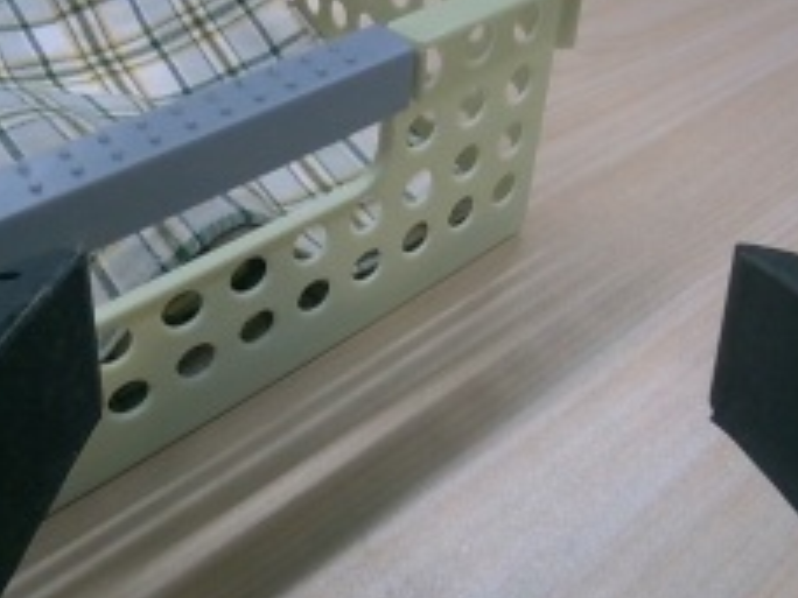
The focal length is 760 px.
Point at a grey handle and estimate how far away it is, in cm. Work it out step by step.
Pixel: (127, 176)
Opposite edges: (167, 106), (203, 197)
Size in the image = sqrt((203 - 167)**2 + (197 - 106)**2) = 98 px
True size ~ 1.5 cm
Distance = focal length * true size / size in the image = 760 * 1.5 / 98 = 11.6 cm
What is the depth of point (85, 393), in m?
0.090
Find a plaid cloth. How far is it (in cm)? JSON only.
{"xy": [40, 36], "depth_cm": 23.6}
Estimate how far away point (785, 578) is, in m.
0.138
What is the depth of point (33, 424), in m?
0.078
